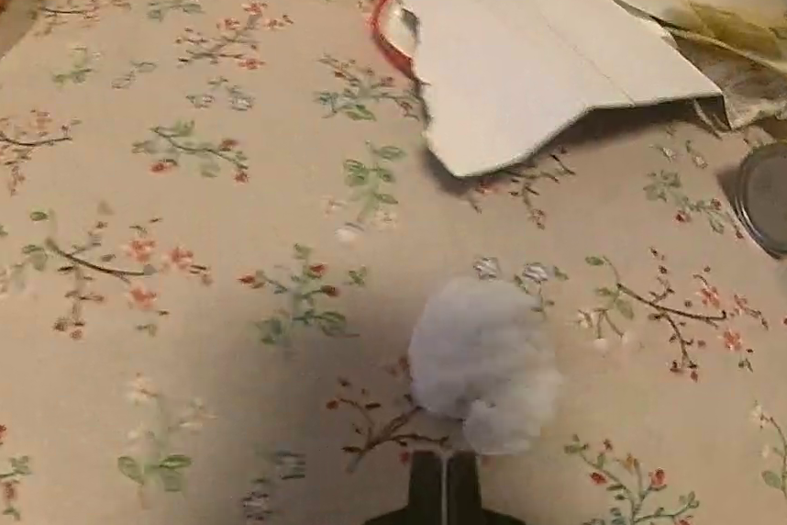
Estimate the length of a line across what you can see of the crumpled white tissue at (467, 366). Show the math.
Actual size ≈ 4.2 cm
Opposite edges: (408, 366), (556, 366)
Apparent size = 556 - 408 = 148 px
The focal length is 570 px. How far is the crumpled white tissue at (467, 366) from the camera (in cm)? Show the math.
Depth = focal length * actual size / apparent size = 570 * 4.2 / 148 = 16.2 cm
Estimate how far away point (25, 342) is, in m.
0.147
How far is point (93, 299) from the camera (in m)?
0.159
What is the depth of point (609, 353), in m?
0.186
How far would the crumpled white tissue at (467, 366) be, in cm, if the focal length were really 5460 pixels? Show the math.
Depth = focal length * actual size / apparent size = 5460 * 4.2 / 148 = 154.9 cm
